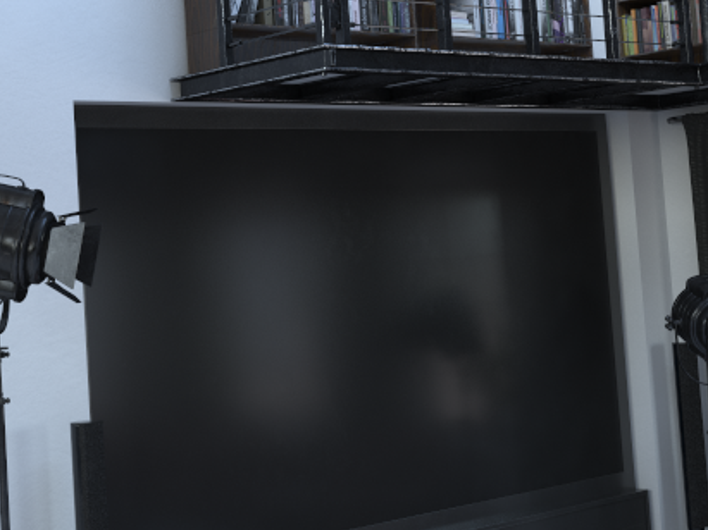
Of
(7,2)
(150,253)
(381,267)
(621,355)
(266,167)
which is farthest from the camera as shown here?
(621,355)

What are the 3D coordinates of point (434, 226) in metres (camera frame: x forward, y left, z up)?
(7.24, -0.38, 0.19)

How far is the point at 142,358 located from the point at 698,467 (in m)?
3.23

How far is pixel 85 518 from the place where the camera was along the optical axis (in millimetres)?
5526

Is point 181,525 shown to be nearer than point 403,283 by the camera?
Yes

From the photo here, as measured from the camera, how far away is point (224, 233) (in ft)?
21.0

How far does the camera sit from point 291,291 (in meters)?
6.64

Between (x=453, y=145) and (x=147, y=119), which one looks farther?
(x=453, y=145)

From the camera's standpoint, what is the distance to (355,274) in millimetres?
6891

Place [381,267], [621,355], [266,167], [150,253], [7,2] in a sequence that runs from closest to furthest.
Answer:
[7,2] < [150,253] < [266,167] < [381,267] < [621,355]

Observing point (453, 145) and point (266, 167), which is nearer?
point (266, 167)

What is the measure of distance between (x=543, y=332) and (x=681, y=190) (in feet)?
3.78

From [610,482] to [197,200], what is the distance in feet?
9.57

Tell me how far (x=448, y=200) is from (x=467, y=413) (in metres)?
1.01

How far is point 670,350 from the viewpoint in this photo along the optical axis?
8207 millimetres

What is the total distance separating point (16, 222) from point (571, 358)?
3827mm

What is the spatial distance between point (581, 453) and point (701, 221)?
1327mm

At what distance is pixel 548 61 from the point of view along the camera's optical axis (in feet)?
20.5

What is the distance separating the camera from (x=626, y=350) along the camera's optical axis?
8164 mm

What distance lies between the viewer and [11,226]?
4.73m

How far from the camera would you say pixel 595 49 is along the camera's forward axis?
7912 mm

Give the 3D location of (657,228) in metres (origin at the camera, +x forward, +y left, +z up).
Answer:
(8.18, -1.59, 0.20)

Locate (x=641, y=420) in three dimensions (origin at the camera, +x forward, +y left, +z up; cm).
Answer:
(813, -148, -80)
